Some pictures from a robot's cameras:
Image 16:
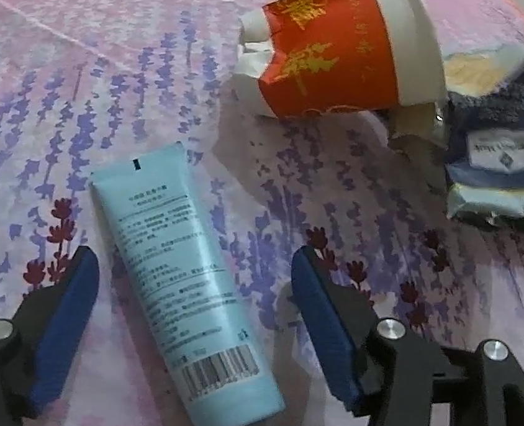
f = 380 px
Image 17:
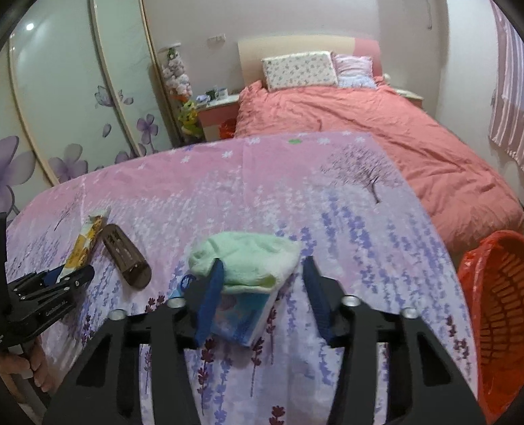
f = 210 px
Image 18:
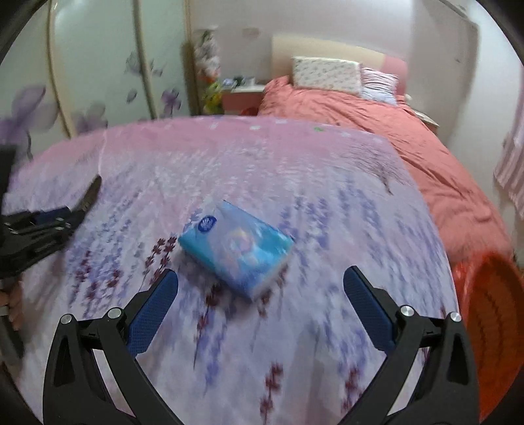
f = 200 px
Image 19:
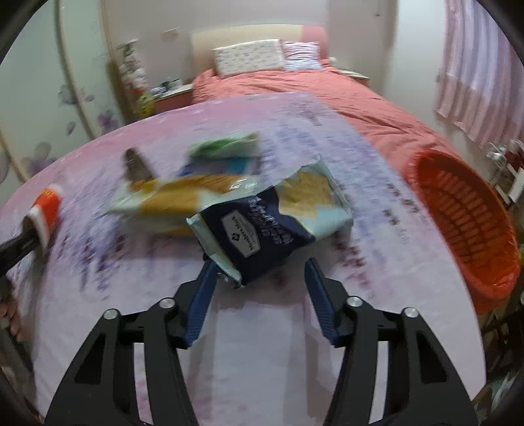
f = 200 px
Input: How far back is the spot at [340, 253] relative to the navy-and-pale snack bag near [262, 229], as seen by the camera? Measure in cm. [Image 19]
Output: 2.5
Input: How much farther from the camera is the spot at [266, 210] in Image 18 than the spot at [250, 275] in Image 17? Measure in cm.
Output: 7.2
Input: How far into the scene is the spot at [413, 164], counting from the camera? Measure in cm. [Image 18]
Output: 77.1
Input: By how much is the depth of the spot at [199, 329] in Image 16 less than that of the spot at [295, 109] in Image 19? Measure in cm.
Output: 22.1
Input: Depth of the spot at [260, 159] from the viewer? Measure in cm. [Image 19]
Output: 22.7
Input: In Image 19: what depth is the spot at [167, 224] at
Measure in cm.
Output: 15.1
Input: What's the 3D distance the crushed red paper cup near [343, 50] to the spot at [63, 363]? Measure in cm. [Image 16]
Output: 13.4
